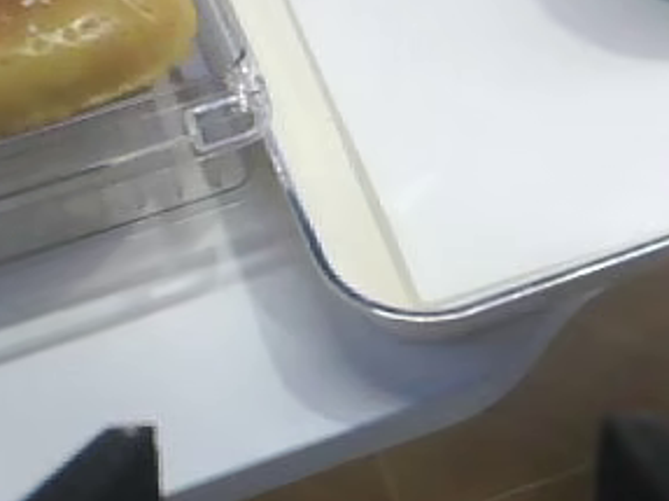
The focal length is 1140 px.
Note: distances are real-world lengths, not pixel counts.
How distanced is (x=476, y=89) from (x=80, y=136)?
121mm

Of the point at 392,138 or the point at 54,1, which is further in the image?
the point at 392,138

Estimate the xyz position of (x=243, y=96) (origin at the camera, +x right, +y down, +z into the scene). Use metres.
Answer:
(-0.023, -0.038, 0.288)

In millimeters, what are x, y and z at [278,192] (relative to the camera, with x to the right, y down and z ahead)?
(-16, -16, 324)

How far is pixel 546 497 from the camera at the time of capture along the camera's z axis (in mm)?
1077

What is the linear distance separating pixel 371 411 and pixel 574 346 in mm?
927

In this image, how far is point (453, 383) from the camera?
285 millimetres

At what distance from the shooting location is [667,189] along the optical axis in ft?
1.02

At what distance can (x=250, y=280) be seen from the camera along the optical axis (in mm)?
309

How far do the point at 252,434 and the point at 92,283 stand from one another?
0.07m

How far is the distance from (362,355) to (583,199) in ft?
0.25

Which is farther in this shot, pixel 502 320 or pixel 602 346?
pixel 602 346

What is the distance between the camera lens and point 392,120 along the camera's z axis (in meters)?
0.34

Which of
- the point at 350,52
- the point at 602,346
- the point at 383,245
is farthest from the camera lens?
the point at 602,346

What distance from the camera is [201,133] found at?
0.935 ft

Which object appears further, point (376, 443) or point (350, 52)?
point (350, 52)

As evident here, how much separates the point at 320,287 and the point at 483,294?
0.05 m

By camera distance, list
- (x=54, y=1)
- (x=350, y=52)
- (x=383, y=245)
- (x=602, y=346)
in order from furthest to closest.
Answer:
(x=602, y=346), (x=350, y=52), (x=383, y=245), (x=54, y=1)

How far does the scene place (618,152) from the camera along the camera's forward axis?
320 millimetres

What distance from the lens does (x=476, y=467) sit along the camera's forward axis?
1101 mm

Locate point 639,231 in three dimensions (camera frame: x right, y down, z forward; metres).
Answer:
(0.082, -0.005, 0.304)

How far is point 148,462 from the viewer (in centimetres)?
11.6

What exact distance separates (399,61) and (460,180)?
4.9cm
